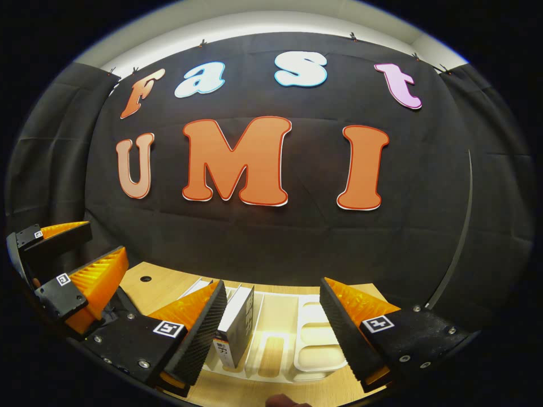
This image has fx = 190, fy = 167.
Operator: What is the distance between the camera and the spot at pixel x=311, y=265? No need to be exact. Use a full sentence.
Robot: In this image, the depth of the spot at pixel x=311, y=265 is roughly 61 cm.
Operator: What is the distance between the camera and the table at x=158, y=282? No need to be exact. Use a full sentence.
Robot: In this image, the depth of the table at x=158, y=282 is roughly 59 cm.
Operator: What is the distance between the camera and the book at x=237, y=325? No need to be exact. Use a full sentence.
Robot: In this image, the depth of the book at x=237, y=325 is roughly 24 cm.
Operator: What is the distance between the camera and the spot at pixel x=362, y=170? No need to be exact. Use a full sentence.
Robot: In this image, the depth of the spot at pixel x=362, y=170 is roughly 49 cm.
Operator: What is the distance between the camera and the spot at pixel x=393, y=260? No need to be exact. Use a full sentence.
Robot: In this image, the depth of the spot at pixel x=393, y=260 is roughly 56 cm.
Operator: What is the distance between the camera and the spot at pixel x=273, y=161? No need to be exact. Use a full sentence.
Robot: In this image, the depth of the spot at pixel x=273, y=161 is roughly 52 cm.
